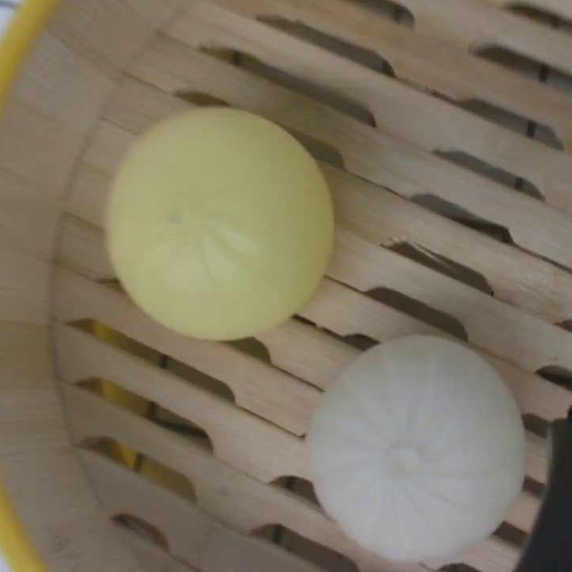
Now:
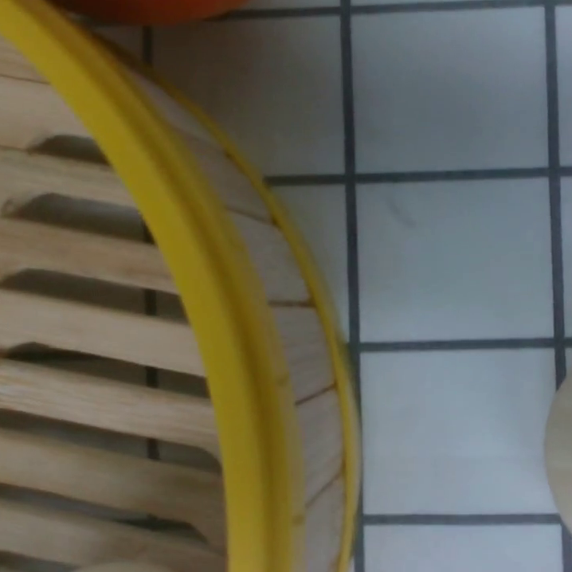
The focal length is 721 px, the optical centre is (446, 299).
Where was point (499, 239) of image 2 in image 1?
out of view
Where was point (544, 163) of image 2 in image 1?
out of view
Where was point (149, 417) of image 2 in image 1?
out of view
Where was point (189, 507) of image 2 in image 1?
out of view
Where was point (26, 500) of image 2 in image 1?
out of view
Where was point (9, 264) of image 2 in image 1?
out of view
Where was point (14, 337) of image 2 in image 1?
out of view
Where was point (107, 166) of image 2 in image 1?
out of view
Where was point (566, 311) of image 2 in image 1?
out of view
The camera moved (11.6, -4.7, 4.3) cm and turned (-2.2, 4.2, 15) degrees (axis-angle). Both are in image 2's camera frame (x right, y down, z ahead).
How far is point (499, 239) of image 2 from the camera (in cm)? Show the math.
Match in image 1: out of view, so can't triangulate
Estimated depth ~ 17.6 cm
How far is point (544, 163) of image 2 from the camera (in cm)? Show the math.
Match in image 1: out of view, so can't triangulate
Estimated depth ~ 17.6 cm
